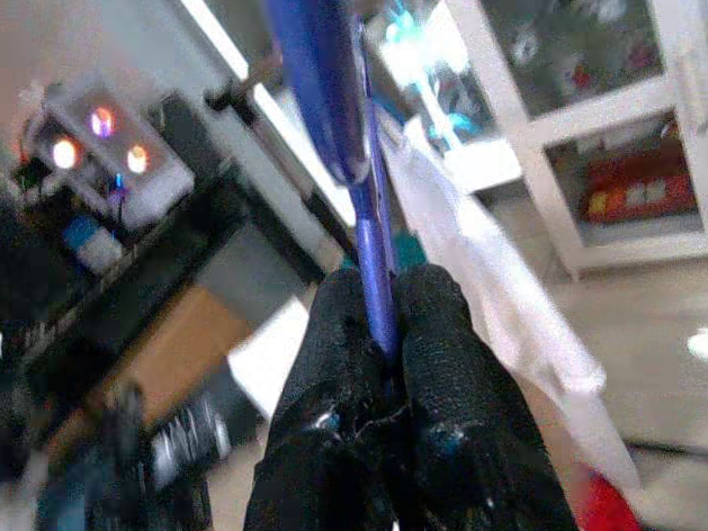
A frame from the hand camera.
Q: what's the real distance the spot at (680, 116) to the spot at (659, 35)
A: approx. 6 in
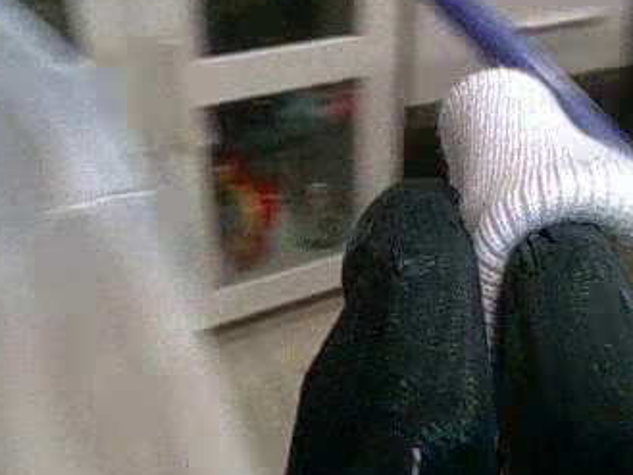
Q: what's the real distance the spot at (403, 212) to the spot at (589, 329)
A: approx. 1 in
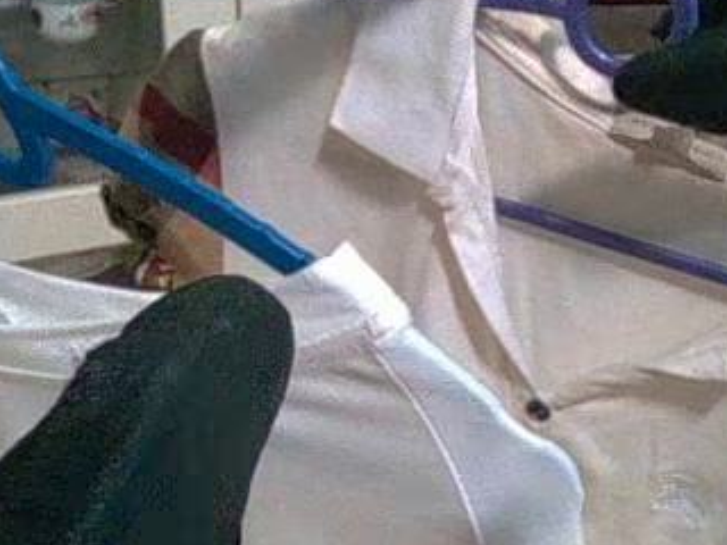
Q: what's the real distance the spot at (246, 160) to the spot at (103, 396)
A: approx. 12 in
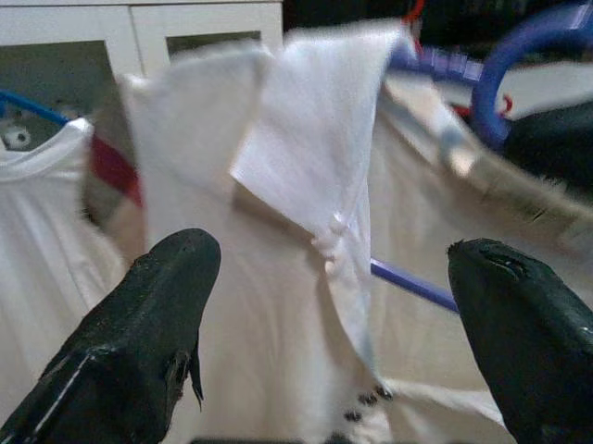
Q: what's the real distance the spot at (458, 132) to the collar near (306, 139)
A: approx. 2 in
